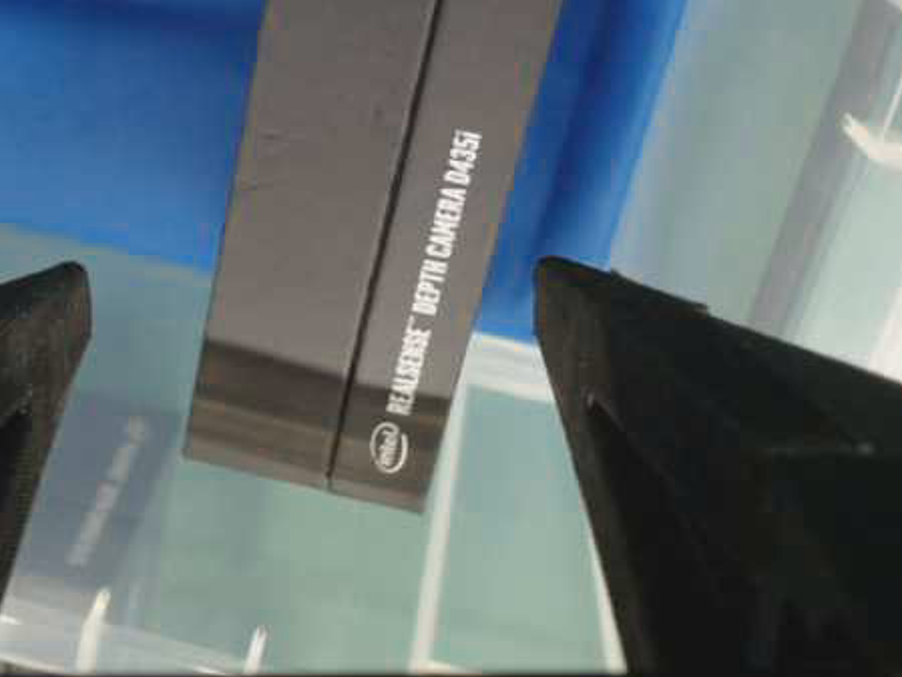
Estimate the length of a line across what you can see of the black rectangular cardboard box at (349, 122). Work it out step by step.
True size ≈ 2.9 cm
Edges: (250, 103), (404, 134)
Size in pixels = √((404 - 250)² + (134 - 103)²) = 157 px
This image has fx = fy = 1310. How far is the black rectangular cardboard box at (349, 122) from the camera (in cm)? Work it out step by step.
Depth = focal length · true size / size in pixels = 1310 · 2.9 / 157 = 24.2 cm
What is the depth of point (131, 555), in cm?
31.8
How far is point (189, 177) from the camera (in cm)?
33.2
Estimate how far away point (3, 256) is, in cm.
34.7
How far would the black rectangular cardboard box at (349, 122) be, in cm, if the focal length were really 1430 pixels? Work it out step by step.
Depth = focal length · true size / size in pixels = 1430 · 2.9 / 157 = 26.4 cm
